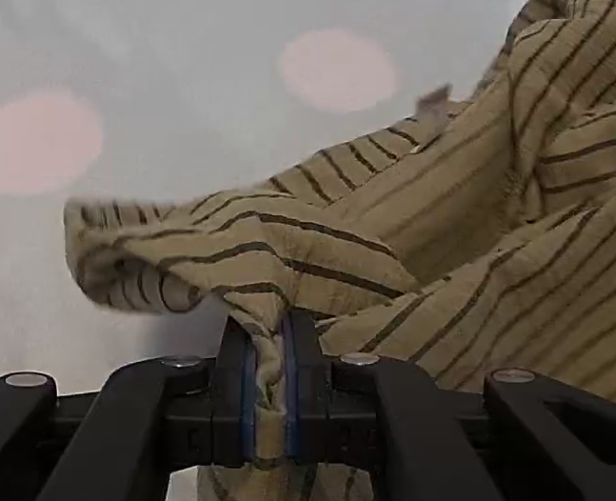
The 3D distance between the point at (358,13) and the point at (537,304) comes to 0.258 m.
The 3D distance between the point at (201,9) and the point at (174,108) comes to 0.086 m.
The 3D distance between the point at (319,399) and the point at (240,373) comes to 0.017 m.
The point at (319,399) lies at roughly 0.098 m from the camera.
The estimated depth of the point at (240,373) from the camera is 0.110 m.
